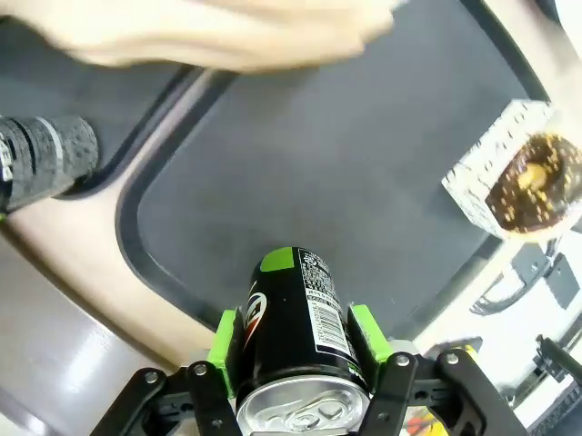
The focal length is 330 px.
- I wonder if the can at (x=296, y=322) is further away from the camera than the spot at pixel (x=205, y=282). Answer yes or no. Answer "NOT_FOUND" if you can't see it.
- No.
